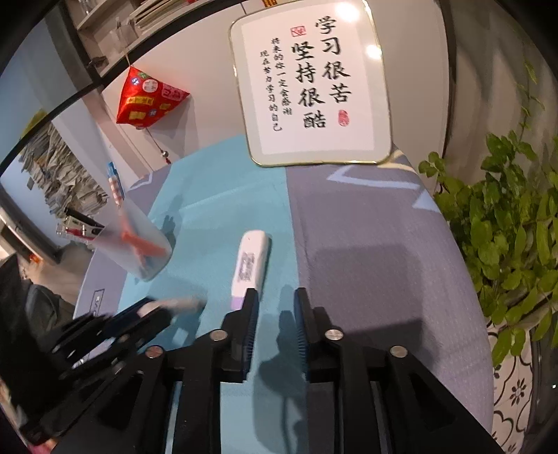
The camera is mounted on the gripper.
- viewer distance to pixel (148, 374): 2 in
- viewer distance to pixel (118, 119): 14 in
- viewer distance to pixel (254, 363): 6 in
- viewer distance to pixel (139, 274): 9 in
